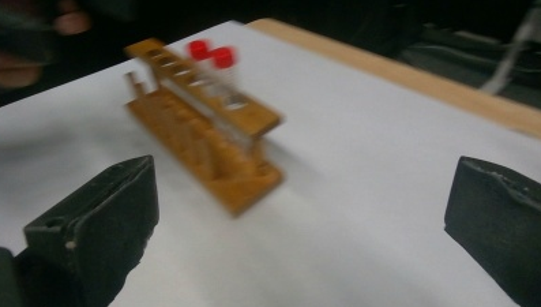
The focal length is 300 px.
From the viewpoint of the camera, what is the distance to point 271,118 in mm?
248

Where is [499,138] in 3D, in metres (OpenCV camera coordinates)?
(0.264, -0.017, 0.339)

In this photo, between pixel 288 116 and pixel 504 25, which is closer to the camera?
pixel 288 116

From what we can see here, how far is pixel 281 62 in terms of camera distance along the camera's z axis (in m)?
0.493

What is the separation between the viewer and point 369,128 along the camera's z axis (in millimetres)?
363

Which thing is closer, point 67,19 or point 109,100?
point 67,19

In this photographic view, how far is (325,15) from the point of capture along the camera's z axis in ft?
5.027

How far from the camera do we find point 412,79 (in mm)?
473

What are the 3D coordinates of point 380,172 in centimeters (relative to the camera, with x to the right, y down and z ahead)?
(11.6, 2.0, 31.2)

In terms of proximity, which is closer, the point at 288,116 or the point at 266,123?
the point at 266,123

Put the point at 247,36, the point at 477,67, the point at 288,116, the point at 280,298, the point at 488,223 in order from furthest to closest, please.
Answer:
1. the point at 477,67
2. the point at 247,36
3. the point at 288,116
4. the point at 280,298
5. the point at 488,223

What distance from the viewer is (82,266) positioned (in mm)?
57

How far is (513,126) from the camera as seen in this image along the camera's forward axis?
382 mm

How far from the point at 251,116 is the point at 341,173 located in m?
0.122

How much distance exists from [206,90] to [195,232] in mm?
132

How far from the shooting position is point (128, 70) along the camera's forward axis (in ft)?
1.646

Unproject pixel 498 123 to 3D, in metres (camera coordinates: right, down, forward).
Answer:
(0.300, -0.040, 0.388)

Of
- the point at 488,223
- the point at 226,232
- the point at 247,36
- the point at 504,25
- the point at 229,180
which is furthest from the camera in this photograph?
the point at 504,25

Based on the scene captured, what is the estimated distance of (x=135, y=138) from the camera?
1.219ft

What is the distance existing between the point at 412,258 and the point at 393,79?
1.052ft

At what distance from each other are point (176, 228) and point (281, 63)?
32.5cm

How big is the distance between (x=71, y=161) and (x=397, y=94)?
0.426 m

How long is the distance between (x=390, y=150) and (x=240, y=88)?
0.232 meters
